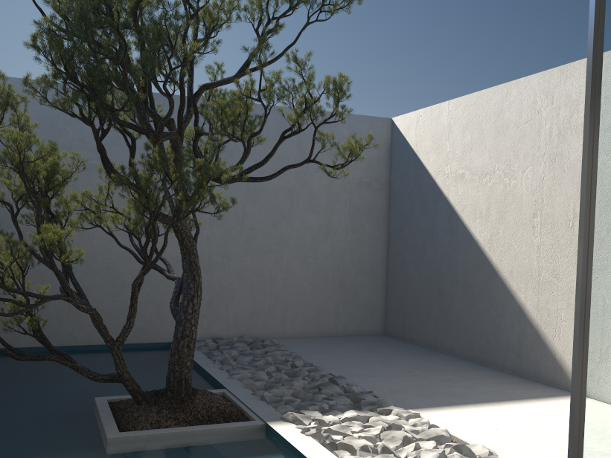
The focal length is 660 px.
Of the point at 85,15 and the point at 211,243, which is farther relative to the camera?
the point at 211,243

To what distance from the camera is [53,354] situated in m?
4.40

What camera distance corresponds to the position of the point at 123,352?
6.95 m

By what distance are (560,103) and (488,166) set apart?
1.05 m

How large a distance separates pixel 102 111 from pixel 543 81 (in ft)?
13.1

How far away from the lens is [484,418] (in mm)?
4497

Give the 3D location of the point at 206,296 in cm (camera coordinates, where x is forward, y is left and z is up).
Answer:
(752, 113, -77)

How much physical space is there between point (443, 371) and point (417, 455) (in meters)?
2.60

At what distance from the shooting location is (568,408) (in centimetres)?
484

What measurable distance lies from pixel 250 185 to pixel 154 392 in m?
3.58

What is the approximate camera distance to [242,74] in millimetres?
4159

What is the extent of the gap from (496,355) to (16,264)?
4353mm

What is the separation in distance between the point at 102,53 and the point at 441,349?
5.13m

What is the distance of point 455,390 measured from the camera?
5333mm

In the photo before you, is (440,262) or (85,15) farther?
(440,262)

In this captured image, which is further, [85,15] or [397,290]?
[397,290]

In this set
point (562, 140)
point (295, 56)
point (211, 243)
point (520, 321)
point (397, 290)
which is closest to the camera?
point (295, 56)

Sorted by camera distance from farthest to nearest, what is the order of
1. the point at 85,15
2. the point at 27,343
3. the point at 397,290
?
1. the point at 397,290
2. the point at 27,343
3. the point at 85,15

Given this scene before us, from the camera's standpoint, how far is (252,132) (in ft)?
12.3

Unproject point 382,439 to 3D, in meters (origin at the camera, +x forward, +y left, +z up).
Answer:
(3.99, -0.47, -1.30)

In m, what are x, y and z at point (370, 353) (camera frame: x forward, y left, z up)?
(6.96, -0.70, -1.33)

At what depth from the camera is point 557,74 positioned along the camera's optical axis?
5.73 meters

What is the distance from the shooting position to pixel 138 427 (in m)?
4.14
